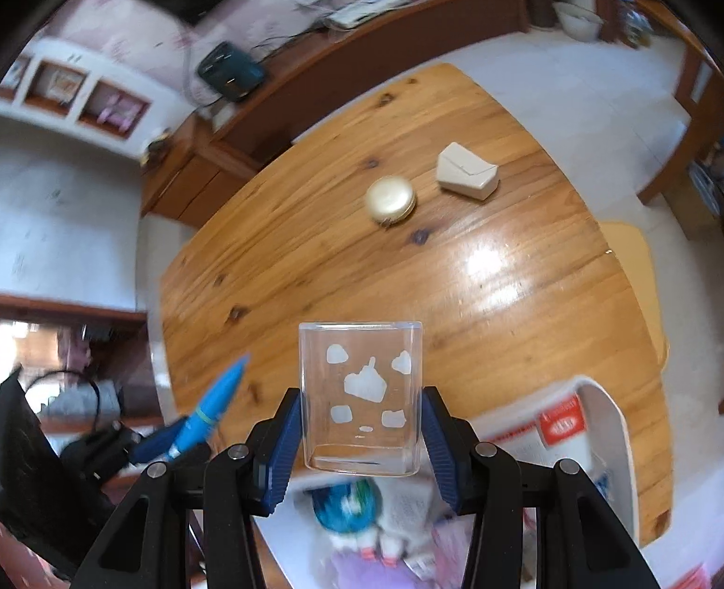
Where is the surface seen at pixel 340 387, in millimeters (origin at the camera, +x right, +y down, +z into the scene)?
(-9, 38, 115)

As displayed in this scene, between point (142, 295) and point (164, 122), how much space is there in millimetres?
1430

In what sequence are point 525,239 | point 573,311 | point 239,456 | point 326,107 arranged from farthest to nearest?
point 326,107 → point 525,239 → point 573,311 → point 239,456

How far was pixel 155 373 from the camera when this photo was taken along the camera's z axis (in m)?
1.698

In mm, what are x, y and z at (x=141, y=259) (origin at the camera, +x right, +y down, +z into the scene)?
(-1900, -346, 1977)

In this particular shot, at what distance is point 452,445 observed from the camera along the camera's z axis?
7.7 centimetres

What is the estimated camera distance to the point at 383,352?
114 millimetres

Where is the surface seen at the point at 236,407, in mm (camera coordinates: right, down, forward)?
(-176, 154, 355)

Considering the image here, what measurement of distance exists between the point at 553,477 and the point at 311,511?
25.0 cm

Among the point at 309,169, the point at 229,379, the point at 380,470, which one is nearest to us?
the point at 380,470

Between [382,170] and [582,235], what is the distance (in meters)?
0.224

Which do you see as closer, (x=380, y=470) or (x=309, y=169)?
(x=380, y=470)

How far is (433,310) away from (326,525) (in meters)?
0.234

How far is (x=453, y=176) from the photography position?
254 mm

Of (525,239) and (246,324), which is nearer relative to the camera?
(525,239)

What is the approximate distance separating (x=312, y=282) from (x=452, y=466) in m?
0.279

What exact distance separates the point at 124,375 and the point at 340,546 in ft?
8.496

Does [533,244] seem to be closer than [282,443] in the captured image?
No

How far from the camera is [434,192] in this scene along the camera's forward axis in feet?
0.924

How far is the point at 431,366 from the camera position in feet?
0.834

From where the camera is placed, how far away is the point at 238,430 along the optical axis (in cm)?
34.7

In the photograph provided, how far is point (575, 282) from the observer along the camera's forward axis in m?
0.207

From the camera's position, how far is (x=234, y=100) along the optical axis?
1.029m
